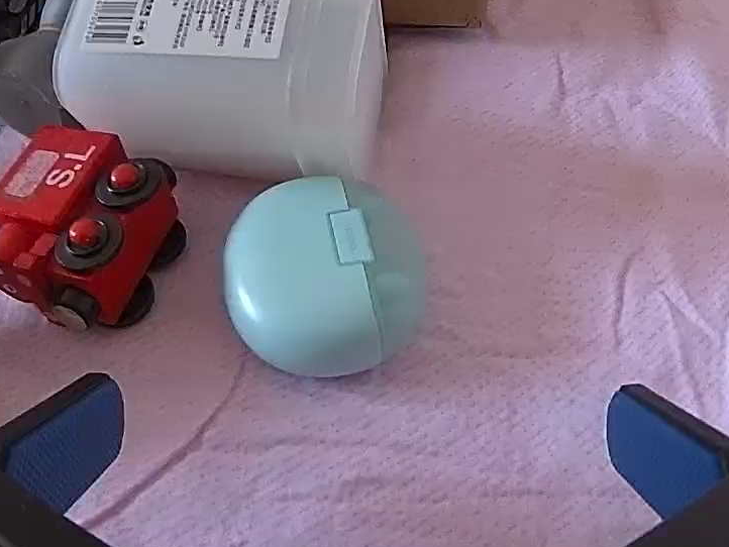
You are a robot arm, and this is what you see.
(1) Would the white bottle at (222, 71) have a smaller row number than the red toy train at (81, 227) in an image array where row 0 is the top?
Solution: yes
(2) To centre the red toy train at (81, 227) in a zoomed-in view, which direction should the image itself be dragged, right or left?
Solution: right
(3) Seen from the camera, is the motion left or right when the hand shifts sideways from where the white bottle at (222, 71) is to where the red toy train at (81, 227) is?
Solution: left
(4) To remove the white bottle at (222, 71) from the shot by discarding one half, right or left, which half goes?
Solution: left
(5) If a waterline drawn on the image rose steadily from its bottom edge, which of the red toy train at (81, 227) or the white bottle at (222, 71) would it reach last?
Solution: the white bottle
